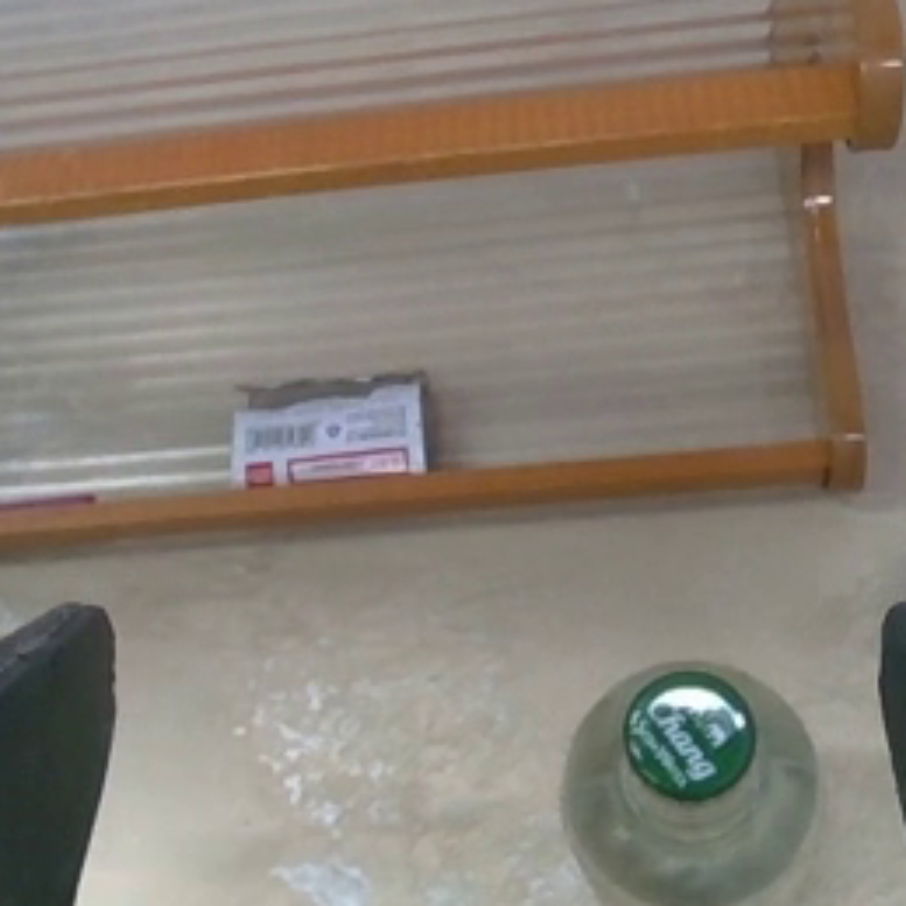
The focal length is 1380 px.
true length of the small white box seen at [316, 428] (inches)	2.7
